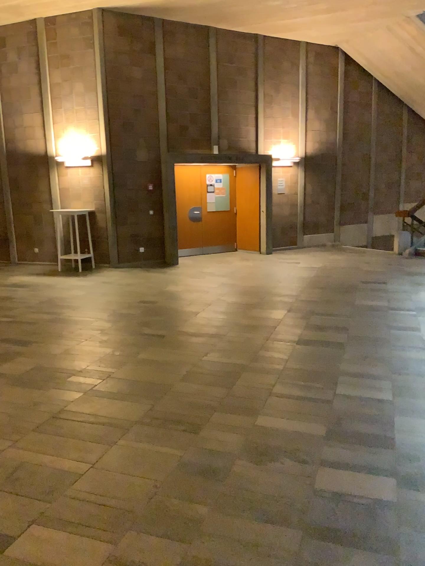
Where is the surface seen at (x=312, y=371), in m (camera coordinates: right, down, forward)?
(0.84, 0.79, 3.92)

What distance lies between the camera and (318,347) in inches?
177

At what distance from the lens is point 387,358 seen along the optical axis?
4.17 metres

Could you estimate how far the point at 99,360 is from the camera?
4250mm

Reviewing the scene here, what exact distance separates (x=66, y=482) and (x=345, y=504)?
1428mm

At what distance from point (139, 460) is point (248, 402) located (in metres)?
0.99

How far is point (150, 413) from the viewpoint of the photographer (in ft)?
10.7

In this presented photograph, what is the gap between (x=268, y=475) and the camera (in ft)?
8.28

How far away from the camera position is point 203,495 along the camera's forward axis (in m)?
2.37

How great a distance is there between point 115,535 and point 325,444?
133cm

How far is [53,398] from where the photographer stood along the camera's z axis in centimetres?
351

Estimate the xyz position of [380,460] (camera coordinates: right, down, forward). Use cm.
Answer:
(95, 103, 264)

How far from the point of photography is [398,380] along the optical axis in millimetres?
3689

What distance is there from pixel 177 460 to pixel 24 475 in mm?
831

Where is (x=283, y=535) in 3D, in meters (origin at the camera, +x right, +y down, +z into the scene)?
(0.32, 1.15, 2.09)

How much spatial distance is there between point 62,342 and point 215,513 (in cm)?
296

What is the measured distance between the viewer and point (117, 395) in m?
3.53
